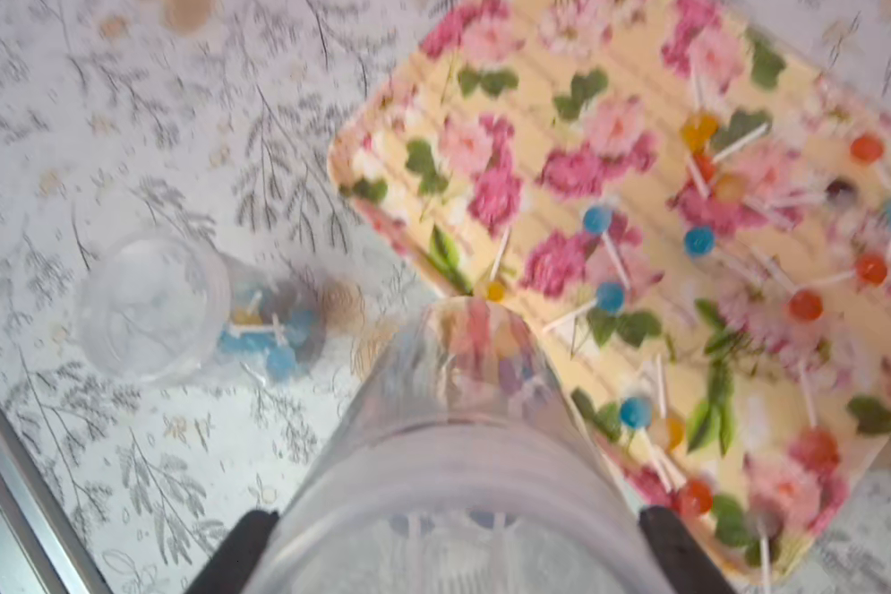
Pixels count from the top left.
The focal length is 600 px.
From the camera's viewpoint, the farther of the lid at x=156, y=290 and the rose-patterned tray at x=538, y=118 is the rose-patterned tray.
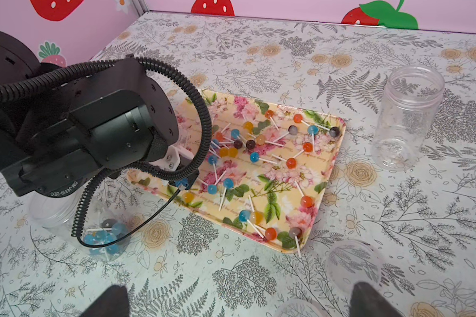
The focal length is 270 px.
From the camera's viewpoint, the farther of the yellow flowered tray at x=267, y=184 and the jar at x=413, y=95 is the yellow flowered tray.
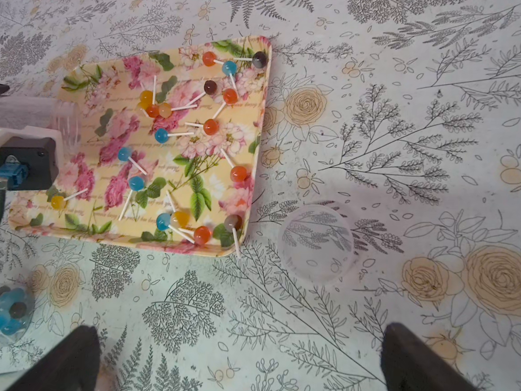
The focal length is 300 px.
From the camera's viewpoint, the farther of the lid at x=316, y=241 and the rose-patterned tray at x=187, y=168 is the rose-patterned tray.
